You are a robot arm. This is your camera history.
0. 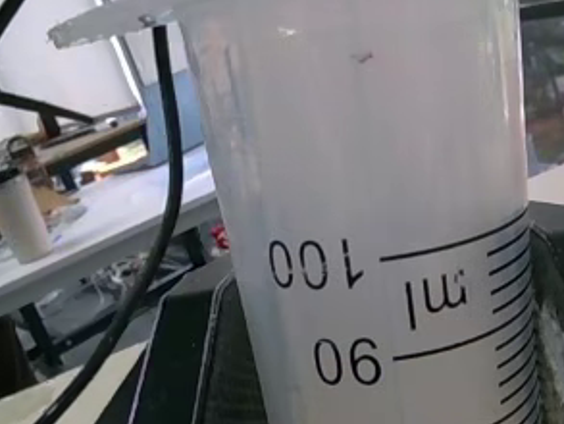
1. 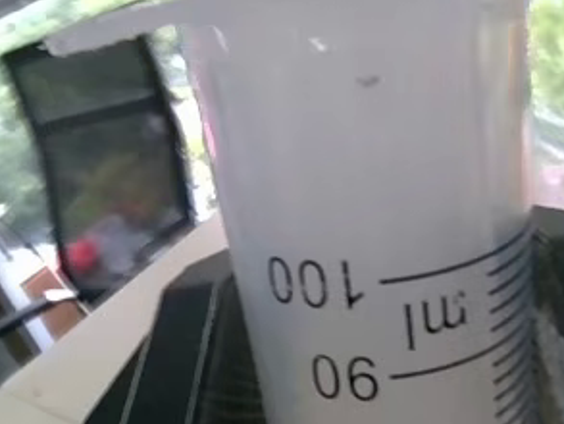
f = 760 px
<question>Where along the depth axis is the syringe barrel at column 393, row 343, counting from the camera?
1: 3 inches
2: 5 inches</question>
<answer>1</answer>
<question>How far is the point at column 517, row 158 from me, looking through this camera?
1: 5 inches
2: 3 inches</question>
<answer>2</answer>
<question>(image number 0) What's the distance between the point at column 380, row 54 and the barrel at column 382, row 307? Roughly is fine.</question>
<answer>1 inch.</answer>
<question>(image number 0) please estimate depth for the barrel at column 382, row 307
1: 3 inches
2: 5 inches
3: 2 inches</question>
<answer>1</answer>
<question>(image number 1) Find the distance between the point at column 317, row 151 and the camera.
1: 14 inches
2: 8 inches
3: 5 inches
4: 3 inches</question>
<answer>4</answer>
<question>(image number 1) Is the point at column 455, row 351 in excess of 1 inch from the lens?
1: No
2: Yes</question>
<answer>2</answer>
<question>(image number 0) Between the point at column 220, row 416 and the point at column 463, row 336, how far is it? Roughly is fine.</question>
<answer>1 inch.</answer>
